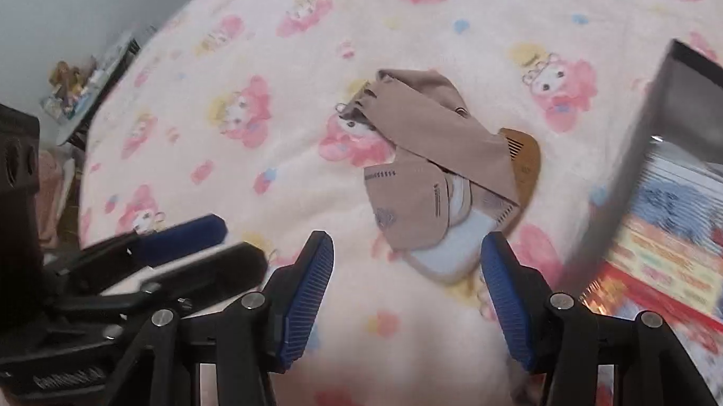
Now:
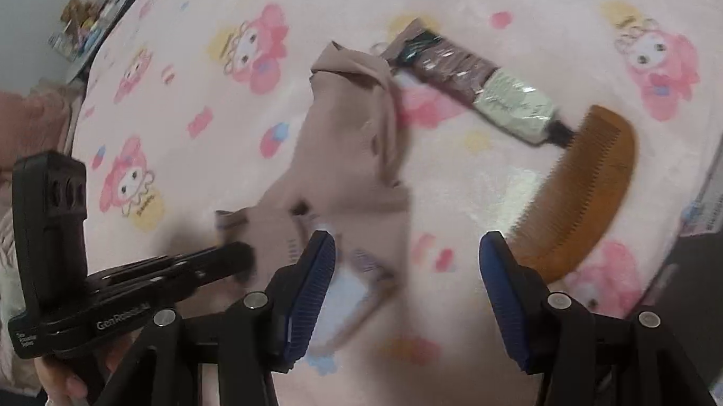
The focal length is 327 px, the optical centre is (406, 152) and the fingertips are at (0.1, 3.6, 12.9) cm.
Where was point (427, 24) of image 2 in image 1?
[375, 84]
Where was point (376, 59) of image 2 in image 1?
[338, 115]
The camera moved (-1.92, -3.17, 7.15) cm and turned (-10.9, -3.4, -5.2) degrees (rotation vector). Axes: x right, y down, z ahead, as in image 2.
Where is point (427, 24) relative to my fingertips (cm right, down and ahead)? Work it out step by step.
Same point in image 1: (375, 84)
Lens distortion: too large to triangulate
Depth ≈ 23.0 cm
Right of the camera ≈ 1.6 cm
Down from the camera ≈ -9.6 cm
Offset = (right, down, depth) - fingertips = (1.6, -9.6, 23.0) - (0.1, 3.6, 12.9) = (1.5, -13.2, 10.1) cm
If I closed now, would that point be between the fingertips? no
